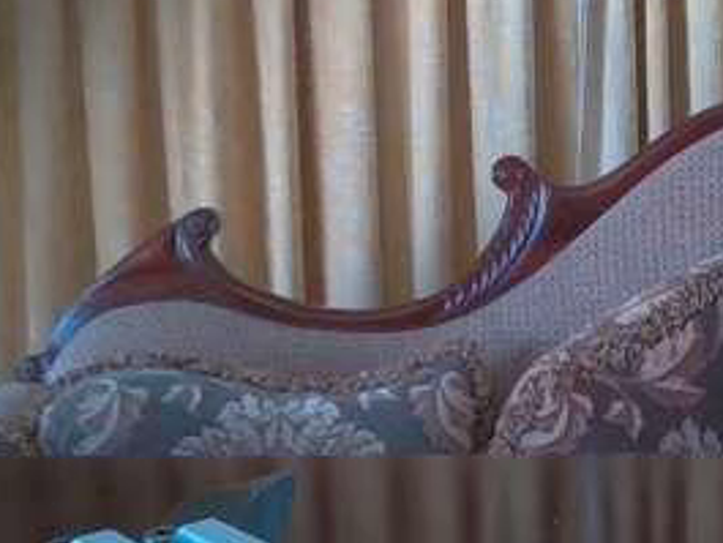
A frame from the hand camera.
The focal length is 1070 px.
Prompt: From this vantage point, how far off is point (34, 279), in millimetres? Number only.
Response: 2635

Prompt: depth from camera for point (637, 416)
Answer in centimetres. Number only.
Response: 153.2

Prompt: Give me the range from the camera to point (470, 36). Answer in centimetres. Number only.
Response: 235.2

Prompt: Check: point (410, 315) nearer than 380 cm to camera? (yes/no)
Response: Yes

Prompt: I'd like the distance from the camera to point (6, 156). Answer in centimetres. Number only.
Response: 259.2

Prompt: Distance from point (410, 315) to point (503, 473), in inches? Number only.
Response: 48.9

